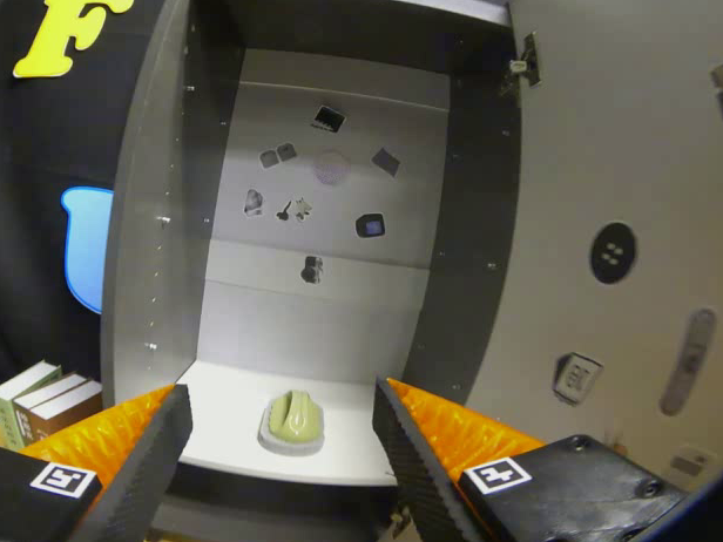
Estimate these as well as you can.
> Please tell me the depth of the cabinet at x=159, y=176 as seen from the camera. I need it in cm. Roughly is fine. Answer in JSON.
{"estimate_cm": 31}
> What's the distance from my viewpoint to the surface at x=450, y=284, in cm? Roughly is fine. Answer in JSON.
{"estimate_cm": 50}
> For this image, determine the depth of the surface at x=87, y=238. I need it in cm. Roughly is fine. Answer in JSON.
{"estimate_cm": 54}
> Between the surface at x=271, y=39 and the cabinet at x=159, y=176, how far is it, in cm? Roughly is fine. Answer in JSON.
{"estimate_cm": 33}
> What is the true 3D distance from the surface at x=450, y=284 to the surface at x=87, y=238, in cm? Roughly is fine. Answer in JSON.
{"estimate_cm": 59}
